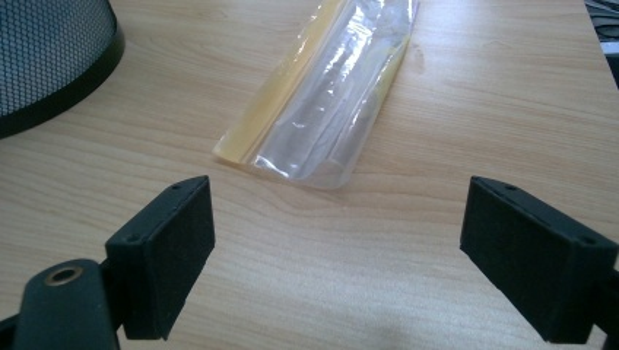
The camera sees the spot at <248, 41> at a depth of 282 millimetres.
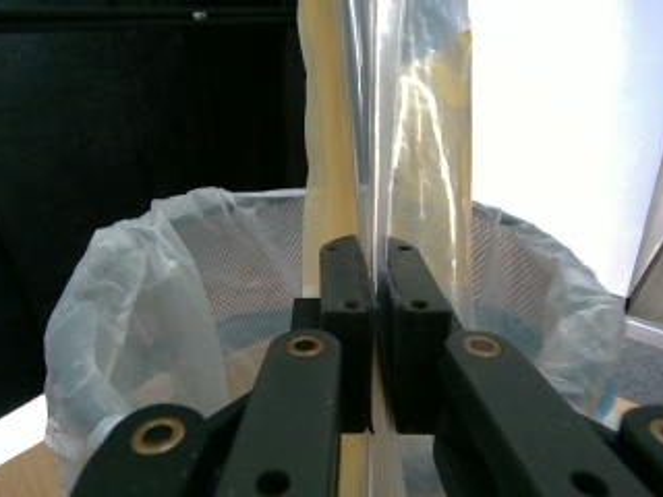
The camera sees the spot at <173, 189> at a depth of 1244 millimetres.
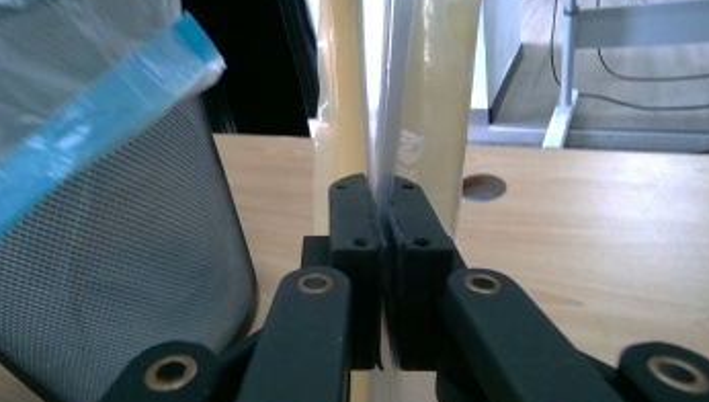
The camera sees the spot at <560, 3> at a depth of 2985 millimetres.
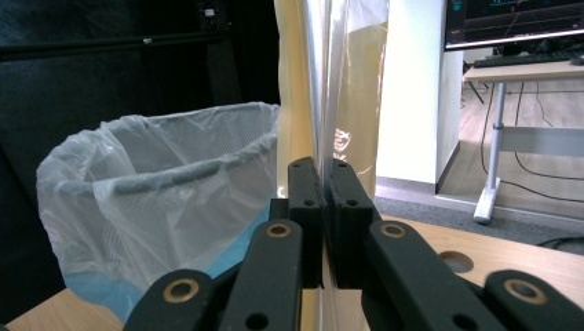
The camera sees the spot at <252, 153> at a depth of 216 millimetres.
